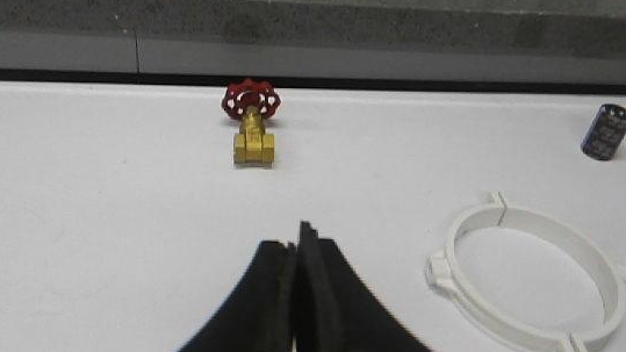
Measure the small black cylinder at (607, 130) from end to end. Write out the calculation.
Physical span ≈ 5.2 cm
Opposite edges: (594, 158), (619, 107)
Span in the image = √((619 - 594)² + (158 - 107)²) = 57 px
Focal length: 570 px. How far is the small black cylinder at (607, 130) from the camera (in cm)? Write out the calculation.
Depth = focal length · physical span / span in the image = 570 · 5.2 / 57 = 52.0 cm
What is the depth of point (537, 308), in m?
0.40
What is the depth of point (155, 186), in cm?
45.7
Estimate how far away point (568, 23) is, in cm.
56.7
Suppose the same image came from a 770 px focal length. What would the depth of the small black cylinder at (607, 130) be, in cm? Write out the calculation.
Depth = focal length · physical span / span in the image = 770 · 5.2 / 57 = 70.2 cm
